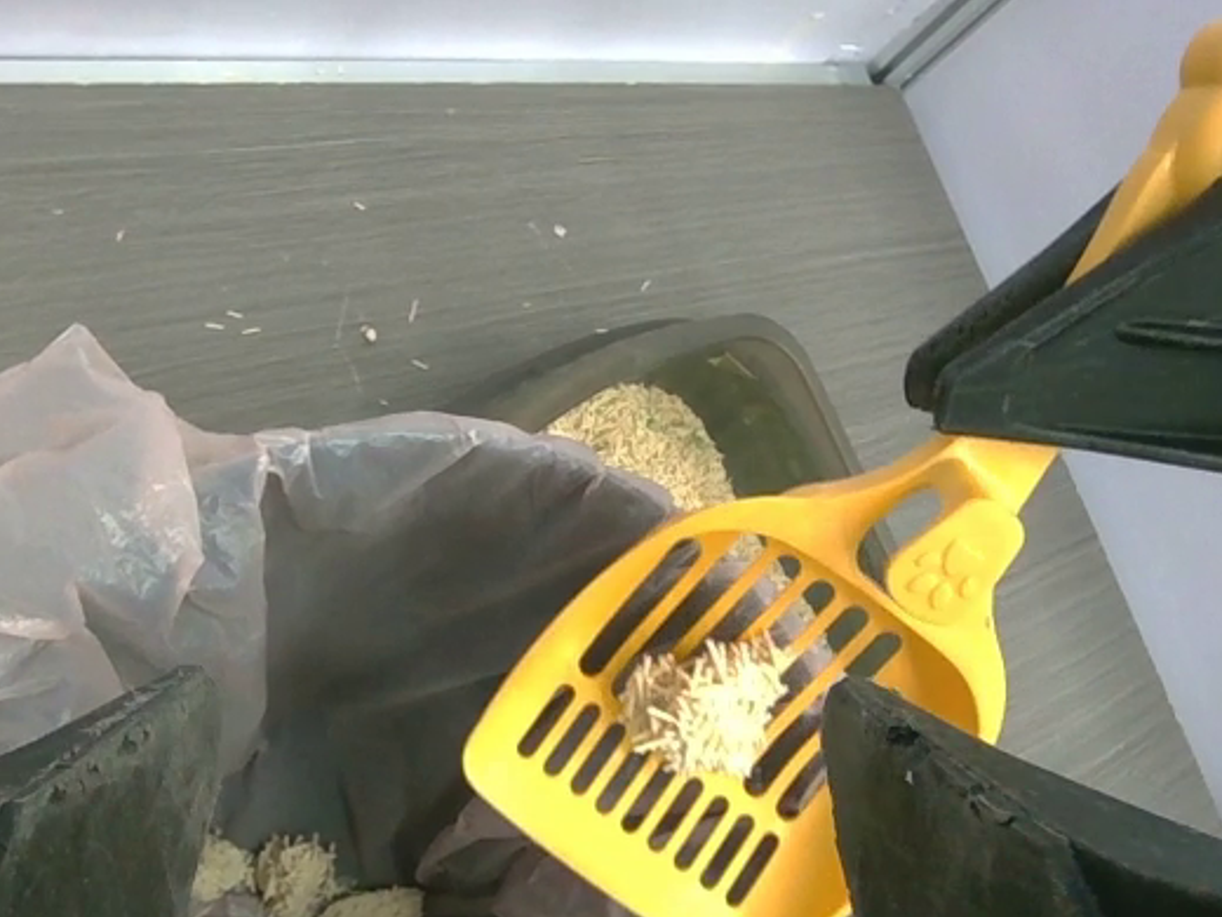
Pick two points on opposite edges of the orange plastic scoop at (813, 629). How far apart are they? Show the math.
Actual size ~ 13.7 cm
Edge pixels: (599, 886), (974, 439)
Size in the image = sqrt((974 - 599)**2 + (886 - 439)**2) = 583 px
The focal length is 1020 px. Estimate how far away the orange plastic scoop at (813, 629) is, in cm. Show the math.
Distance = focal length * actual size / size in the image = 1020 * 13.7 / 583 = 24.0 cm
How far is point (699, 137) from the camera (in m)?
0.707
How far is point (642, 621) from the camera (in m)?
0.246
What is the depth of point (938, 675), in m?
0.225
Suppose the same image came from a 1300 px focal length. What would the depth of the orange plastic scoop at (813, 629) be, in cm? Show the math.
Distance = focal length * actual size / size in the image = 1300 * 13.7 / 583 = 30.5 cm
